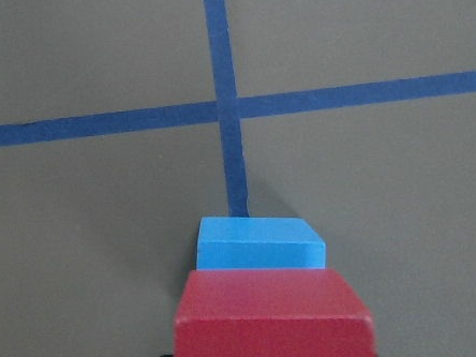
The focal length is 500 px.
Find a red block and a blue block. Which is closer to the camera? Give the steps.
Red block: pixel (273, 316), depth: about 13.0 cm
Blue block: pixel (259, 243), depth: about 18.3 cm
Depths: 13.0 < 18.3
Closer to the camera: red block
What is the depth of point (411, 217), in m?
0.236
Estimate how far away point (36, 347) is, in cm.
23.1
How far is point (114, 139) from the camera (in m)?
0.235
